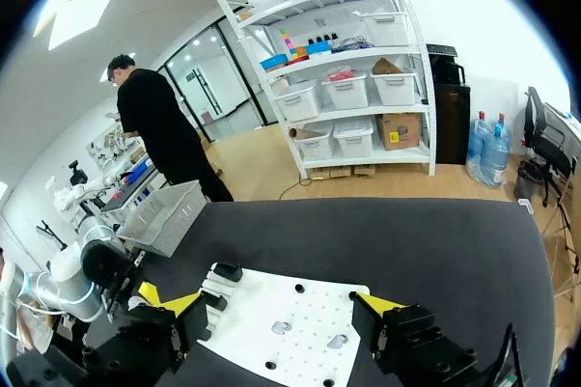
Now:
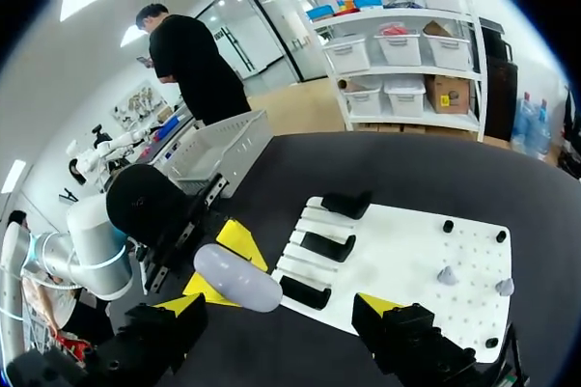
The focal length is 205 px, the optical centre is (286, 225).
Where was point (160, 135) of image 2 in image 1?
[130, 180]
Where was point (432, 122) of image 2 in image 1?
[381, 160]
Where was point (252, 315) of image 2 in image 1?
hidden
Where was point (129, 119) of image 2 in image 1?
[104, 156]
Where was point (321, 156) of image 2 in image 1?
[231, 226]
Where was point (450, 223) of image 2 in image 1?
[300, 286]
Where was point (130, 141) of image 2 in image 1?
[102, 186]
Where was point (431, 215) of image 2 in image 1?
[291, 279]
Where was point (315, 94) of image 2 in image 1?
[276, 138]
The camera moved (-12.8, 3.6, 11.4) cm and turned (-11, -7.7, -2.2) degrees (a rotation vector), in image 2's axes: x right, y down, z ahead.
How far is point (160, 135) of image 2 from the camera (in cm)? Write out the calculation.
Match in image 1: (130, 180)
Lens distortion: too large to triangulate
Estimated depth ≈ 156.4 cm
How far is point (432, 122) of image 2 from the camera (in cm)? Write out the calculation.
Match in image 1: (381, 160)
Lens distortion: too large to triangulate
Estimated depth ≈ 107.1 cm
